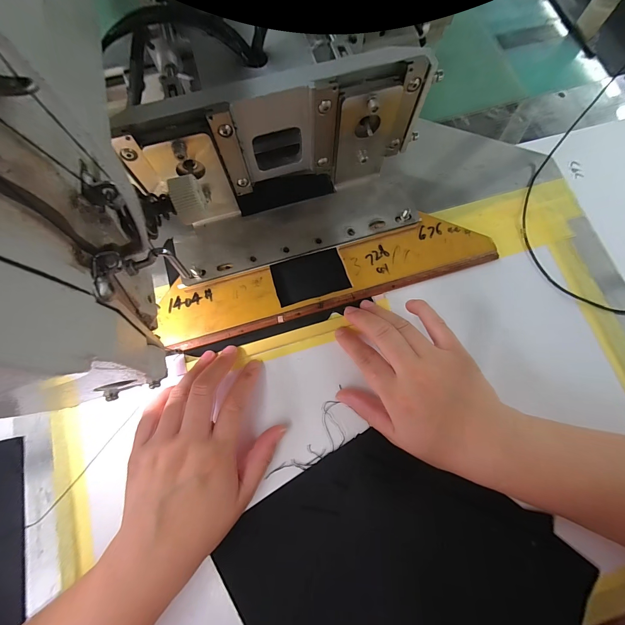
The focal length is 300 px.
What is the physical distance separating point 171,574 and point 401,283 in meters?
0.266

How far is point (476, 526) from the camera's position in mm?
224

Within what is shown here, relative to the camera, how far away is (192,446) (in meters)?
0.199

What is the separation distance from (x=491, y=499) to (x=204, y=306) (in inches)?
10.87

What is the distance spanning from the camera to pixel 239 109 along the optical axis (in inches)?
7.72

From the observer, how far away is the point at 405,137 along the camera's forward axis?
25.3 cm

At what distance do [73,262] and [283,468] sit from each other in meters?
0.206

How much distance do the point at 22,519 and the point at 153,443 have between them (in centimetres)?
13.4

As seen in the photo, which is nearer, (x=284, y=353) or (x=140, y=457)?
(x=140, y=457)

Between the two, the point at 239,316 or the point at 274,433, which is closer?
the point at 274,433

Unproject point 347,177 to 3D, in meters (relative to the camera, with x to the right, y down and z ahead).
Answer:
(0.031, -0.121, 0.270)

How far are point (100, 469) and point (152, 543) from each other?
95 millimetres

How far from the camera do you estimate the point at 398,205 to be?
0.277 metres

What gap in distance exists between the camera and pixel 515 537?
22.1cm

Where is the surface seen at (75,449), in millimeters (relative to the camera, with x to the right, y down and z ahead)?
(-193, 111, 244)

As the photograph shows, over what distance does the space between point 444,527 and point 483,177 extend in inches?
17.63

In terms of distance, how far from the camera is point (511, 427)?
0.660 feet

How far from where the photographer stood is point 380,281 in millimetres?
270

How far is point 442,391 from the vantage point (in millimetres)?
202

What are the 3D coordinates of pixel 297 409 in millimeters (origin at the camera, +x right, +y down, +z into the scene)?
(-13, 81, 251)

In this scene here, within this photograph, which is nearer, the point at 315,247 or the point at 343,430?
the point at 343,430
